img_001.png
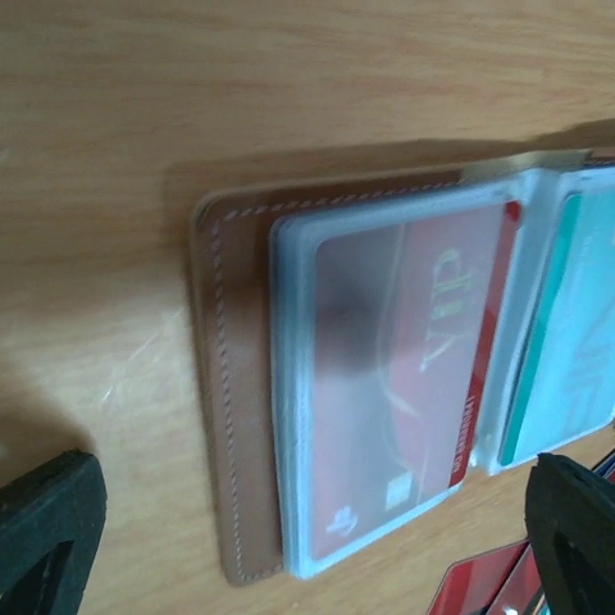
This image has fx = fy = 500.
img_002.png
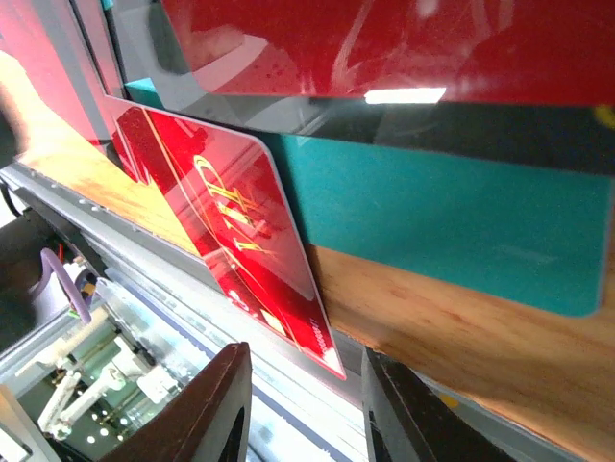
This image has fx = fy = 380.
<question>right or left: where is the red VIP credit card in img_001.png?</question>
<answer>Right.</answer>
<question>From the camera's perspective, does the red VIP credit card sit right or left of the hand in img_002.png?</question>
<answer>Left.</answer>
